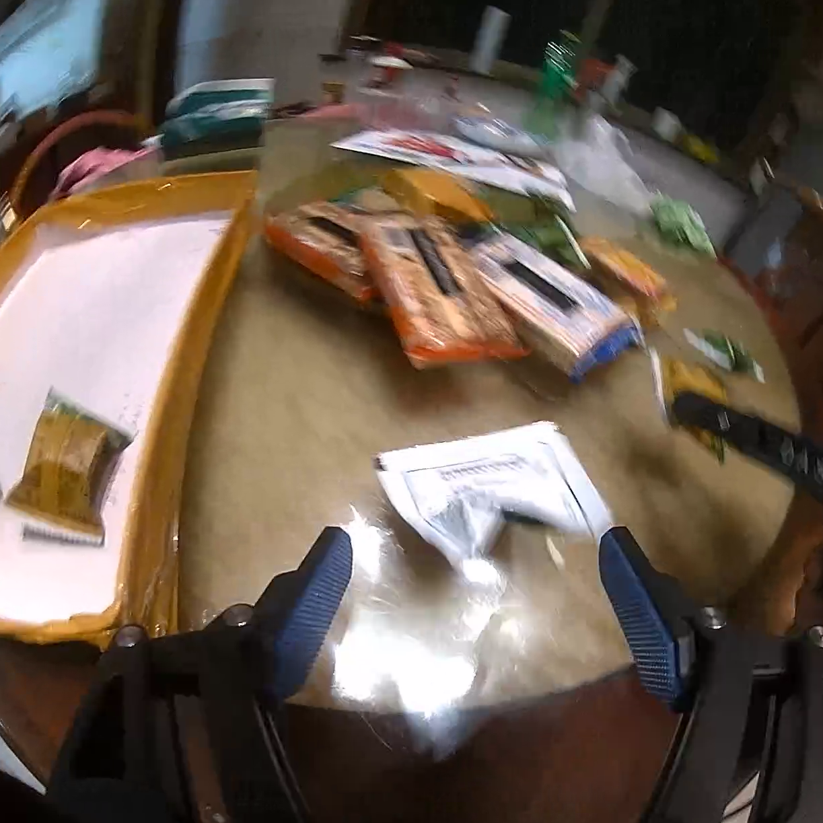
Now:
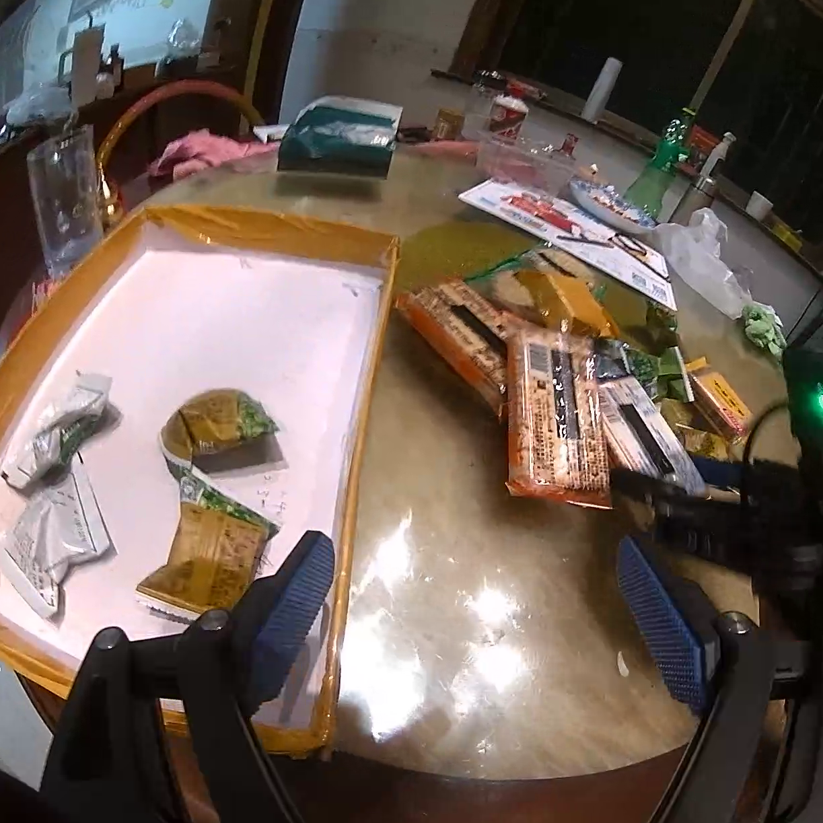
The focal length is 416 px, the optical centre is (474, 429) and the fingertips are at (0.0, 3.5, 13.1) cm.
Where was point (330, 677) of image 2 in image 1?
[127, 541]
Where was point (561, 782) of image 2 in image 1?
[514, 710]
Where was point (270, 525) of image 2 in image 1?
[120, 431]
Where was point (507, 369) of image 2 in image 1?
[365, 254]
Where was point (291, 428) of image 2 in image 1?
[147, 348]
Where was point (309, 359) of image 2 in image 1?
[168, 293]
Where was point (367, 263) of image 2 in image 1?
[231, 207]
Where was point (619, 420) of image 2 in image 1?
[505, 277]
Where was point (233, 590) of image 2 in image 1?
[76, 492]
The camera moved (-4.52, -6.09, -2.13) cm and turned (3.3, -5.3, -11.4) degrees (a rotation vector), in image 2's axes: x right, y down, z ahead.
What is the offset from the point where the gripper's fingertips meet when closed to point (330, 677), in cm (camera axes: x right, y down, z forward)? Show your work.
In image 1: (127, 541)
Lens distortion: too large to triangulate
Depth ≈ 11.2 cm
Right of the camera ≈ -4.7 cm
Down from the camera ≈ 8.1 cm
Offset = (right, down, depth) − fingertips = (-4.7, 8.1, 11.2) − (0.0, 3.5, 13.1) = (-4.7, 4.6, -1.9) cm
Would the fingertips close on that exact spot? no
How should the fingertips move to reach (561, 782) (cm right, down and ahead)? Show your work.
In image 1: (514, 710)
Lens distortion: too large to triangulate
Depth ≈ 15.7 cm
Right of the camera ≈ 4.6 cm
Down from the camera ≈ 18.7 cm
Offset = (right, down, depth) − fingertips = (4.6, 18.7, 15.7) − (0.0, 3.5, 13.1) = (4.6, 15.2, 2.6) cm
Would the fingertips close on that exact spot? no
